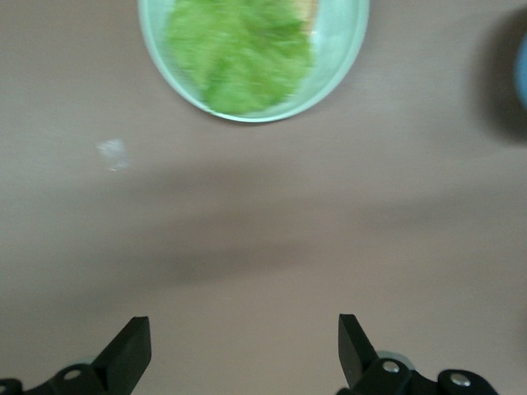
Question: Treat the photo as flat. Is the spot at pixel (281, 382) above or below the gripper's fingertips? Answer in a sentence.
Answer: In the photo, the spot at pixel (281, 382) is below the gripper's fingertips.

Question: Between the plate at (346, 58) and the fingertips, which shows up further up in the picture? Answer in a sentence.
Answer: In the picture, the plate at (346, 58) appears further up.

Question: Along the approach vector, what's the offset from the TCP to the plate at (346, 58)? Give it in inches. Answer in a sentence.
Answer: The approach depth from the fingertips to the plate at (346, 58) is about 5.6 inches.

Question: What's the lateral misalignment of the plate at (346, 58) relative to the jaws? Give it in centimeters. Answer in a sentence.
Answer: In the left-right direction, the plate at (346, 58) is displaced from the claw by 8.3 centimeters right.

